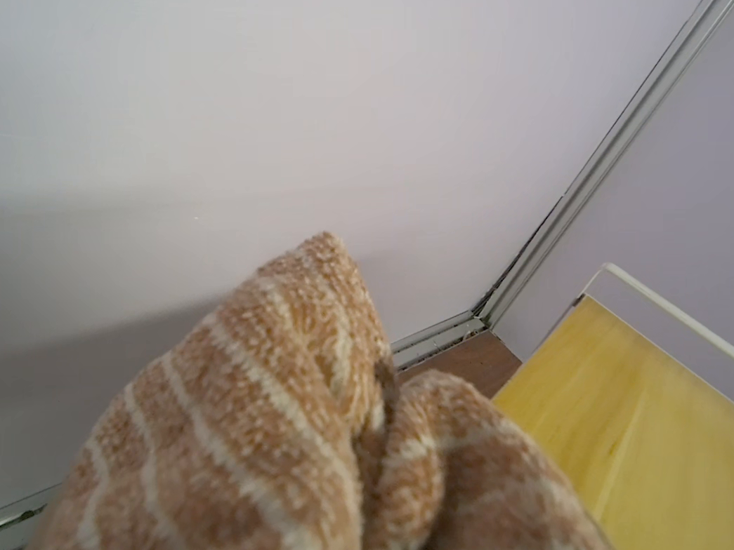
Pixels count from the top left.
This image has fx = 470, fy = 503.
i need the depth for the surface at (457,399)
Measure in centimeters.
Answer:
8.4 centimeters
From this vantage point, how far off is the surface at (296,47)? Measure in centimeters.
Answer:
29.4 centimeters
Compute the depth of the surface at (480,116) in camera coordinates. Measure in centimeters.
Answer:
48.8 centimeters
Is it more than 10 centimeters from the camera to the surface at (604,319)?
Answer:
yes
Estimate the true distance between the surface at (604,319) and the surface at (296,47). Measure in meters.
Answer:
0.240 meters
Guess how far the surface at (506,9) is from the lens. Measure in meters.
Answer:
0.405 meters
